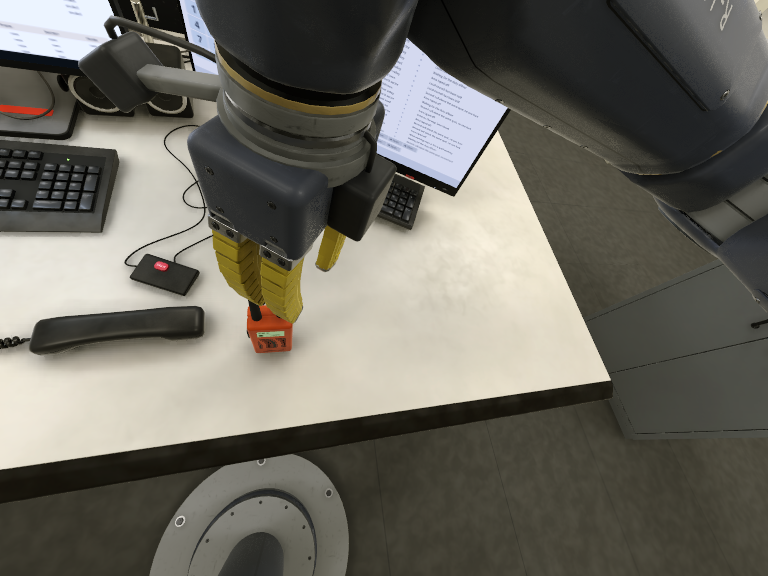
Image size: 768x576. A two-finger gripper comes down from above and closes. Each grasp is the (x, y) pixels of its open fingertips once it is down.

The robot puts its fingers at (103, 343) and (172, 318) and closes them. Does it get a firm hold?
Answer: No

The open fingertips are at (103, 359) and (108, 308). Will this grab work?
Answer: Yes

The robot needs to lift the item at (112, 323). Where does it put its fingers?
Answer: [[132, 357], [142, 305]]

